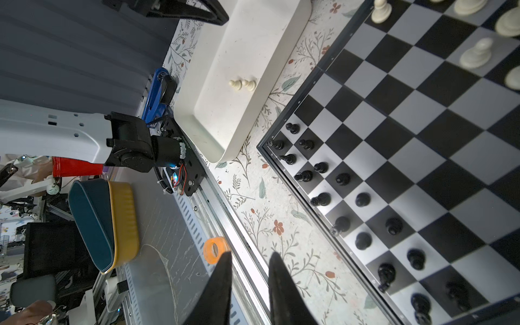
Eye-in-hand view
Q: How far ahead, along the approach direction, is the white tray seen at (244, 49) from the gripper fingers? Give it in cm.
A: 30.7cm
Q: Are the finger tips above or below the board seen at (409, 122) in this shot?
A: below
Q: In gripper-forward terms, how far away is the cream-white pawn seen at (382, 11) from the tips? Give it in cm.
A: 15.4cm
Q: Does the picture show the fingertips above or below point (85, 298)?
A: above
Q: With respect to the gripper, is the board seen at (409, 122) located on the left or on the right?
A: right
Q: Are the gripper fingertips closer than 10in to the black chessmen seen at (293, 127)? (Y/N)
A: Y
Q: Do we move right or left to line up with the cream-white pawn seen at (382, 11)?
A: right
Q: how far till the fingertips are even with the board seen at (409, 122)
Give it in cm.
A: 9.7cm
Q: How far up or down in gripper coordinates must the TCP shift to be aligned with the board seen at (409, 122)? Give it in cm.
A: up by 4.1cm
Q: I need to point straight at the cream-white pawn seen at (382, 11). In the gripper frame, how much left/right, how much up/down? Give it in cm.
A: right by 12.9cm / up by 12.7cm
